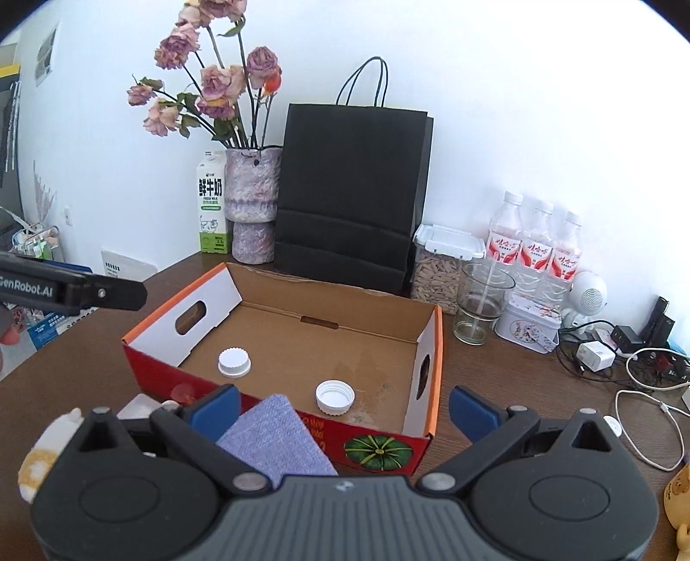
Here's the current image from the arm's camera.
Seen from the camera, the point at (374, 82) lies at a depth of 49.7 centimeters.
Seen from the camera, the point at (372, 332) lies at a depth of 47.6 centimeters.
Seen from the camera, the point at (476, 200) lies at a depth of 54.3 centimeters.
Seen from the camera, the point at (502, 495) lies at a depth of 4.8 centimeters.
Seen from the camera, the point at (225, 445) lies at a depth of 21.2 centimeters.
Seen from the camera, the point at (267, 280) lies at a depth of 47.9 centimeters.
